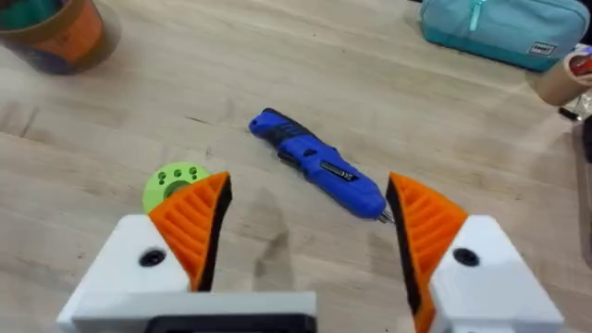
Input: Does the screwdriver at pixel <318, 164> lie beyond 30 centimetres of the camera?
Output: yes
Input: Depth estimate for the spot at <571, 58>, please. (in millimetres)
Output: 460 millimetres
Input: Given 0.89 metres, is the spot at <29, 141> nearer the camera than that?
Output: yes
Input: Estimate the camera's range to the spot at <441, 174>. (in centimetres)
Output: 47.4 centimetres
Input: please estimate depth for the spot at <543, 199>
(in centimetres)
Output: 47.4 centimetres
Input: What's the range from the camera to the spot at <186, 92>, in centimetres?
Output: 48.1 centimetres
